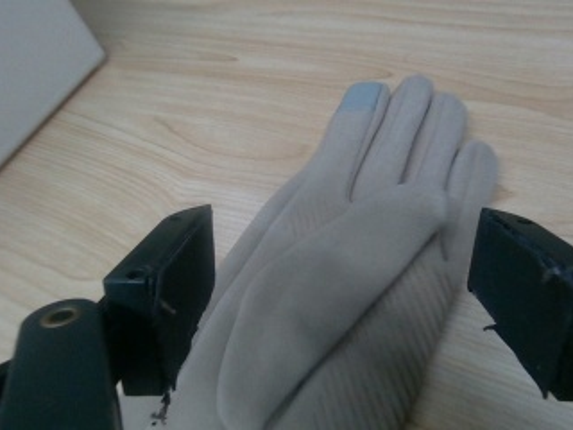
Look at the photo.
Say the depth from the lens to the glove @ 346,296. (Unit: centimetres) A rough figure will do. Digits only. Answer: 13
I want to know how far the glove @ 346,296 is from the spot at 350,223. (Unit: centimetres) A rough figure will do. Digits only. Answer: 3
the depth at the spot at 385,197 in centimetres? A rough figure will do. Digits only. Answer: 14
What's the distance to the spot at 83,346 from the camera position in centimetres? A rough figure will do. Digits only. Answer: 6
